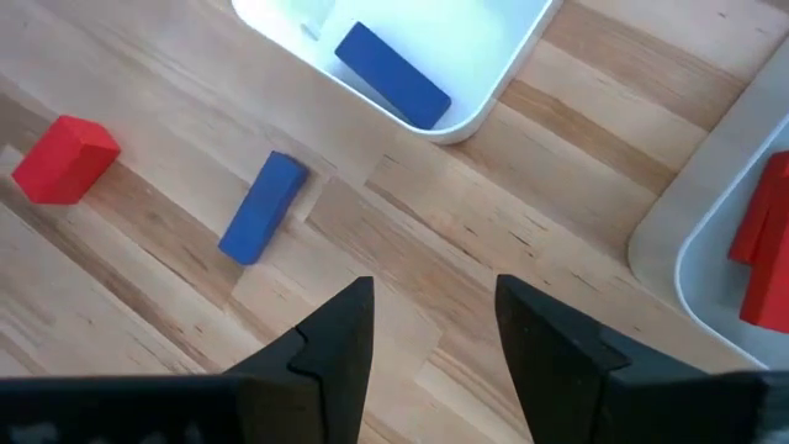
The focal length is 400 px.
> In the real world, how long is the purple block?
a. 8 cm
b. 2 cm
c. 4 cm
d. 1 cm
a
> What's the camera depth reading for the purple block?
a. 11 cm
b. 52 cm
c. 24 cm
c
